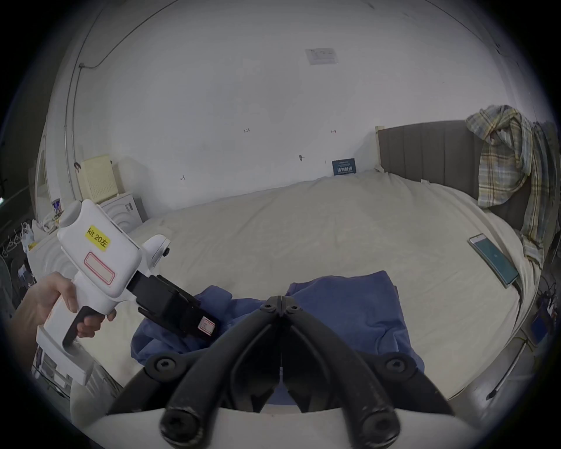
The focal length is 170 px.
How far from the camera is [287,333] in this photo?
0.079 metres

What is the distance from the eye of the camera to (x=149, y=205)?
133.9cm

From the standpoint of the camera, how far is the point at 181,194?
4.189 feet

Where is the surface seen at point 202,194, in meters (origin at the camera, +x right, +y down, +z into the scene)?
(-0.640, -0.250, 1.266)

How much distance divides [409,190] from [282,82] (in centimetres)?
106.5

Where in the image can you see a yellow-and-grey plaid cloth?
(509, 157)

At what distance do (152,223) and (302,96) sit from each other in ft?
4.632

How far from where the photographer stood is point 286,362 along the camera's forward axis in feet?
0.253

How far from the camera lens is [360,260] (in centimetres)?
30.0

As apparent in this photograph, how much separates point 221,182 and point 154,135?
0.829 meters

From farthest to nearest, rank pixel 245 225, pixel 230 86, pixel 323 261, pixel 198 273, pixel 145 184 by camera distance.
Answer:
pixel 145 184 > pixel 230 86 > pixel 245 225 > pixel 198 273 > pixel 323 261

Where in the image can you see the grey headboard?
(425,152)

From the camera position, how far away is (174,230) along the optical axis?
707 mm

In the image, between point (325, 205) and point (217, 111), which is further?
point (217, 111)

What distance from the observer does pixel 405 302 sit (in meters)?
0.186

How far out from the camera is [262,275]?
1.084 ft

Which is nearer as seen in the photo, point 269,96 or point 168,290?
point 168,290

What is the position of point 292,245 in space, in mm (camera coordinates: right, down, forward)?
(29, 51, 407)

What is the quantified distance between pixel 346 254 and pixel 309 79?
1219mm
